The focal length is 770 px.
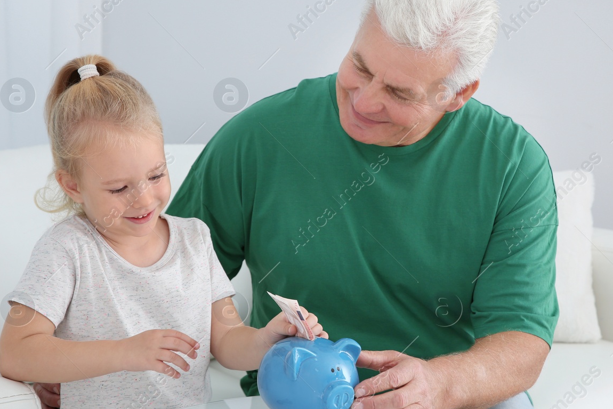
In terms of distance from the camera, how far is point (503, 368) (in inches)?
49.1

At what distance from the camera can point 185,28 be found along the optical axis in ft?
8.49

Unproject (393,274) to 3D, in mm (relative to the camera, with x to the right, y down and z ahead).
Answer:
(162, 130, 1426)

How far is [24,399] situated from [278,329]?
38 centimetres

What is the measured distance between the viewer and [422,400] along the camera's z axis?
104 centimetres

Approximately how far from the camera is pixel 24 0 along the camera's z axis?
89.8 inches

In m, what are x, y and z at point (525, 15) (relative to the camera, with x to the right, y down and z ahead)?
(0.69, -0.59, 2.39)

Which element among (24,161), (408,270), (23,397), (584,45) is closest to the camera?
(23,397)

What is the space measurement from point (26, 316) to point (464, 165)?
795 millimetres

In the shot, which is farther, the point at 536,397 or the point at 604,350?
the point at 604,350

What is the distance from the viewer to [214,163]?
1.53 meters

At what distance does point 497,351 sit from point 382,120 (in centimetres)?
43

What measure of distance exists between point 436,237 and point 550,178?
0.85 feet

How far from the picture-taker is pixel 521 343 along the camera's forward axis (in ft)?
4.23

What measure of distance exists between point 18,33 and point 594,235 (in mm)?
1758

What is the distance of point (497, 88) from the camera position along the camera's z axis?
246 cm

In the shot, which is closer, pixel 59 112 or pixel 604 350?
pixel 59 112

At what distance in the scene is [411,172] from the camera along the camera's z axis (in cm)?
143

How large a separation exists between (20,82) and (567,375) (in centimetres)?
169

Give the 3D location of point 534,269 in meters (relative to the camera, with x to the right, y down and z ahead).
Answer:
(0.41, 0.12, 1.36)

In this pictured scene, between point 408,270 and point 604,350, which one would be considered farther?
point 604,350

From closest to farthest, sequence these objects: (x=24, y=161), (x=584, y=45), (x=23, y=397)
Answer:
1. (x=23, y=397)
2. (x=24, y=161)
3. (x=584, y=45)

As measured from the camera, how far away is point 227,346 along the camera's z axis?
1248 millimetres
